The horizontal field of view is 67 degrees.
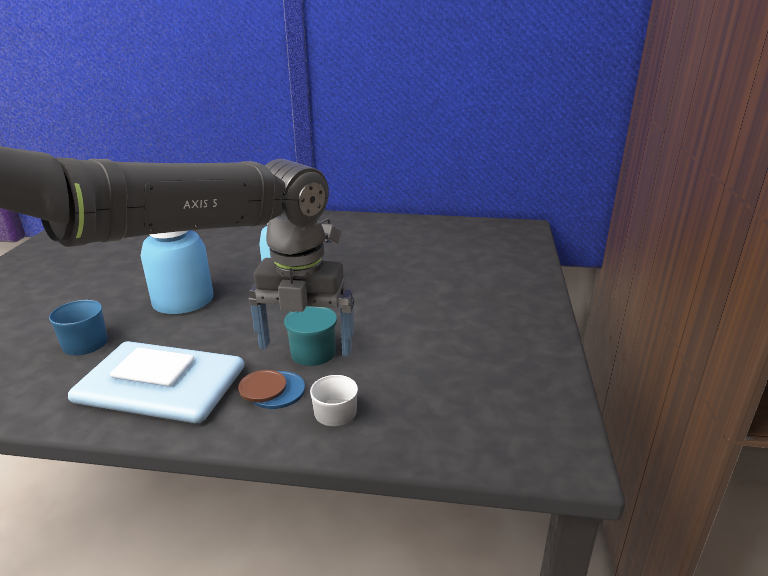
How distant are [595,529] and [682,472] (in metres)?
0.347

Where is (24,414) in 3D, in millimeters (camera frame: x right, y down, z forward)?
(-706, 248, 1148)

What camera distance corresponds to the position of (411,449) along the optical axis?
3.463 feet

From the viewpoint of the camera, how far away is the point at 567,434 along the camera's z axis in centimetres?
108.6

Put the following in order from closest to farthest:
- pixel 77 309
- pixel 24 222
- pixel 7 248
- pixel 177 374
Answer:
pixel 177 374 → pixel 77 309 → pixel 24 222 → pixel 7 248

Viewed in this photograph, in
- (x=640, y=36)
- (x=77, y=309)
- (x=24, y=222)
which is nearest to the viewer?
(x=77, y=309)

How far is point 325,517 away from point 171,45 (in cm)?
161.0

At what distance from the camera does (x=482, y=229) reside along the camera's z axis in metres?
1.943

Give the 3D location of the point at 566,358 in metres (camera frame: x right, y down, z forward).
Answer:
(0.405, 0.156, 1.297)

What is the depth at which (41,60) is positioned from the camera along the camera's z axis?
1.997 m

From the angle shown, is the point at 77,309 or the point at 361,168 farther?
the point at 361,168

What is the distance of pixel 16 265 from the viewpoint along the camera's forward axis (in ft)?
5.688

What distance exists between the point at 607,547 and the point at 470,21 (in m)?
1.637

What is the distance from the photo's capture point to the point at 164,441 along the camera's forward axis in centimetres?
107.9

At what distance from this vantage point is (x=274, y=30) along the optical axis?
1.843 metres

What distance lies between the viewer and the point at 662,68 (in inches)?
60.41

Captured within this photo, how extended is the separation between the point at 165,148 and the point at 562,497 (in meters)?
1.767

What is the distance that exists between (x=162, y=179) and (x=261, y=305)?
27.4 cm

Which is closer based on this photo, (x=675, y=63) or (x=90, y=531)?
(x=675, y=63)

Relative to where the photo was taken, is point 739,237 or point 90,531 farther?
point 90,531

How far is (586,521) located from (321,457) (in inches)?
18.63

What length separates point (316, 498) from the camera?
6.374 feet

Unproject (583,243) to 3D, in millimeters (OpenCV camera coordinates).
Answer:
(693, -155, 2031)
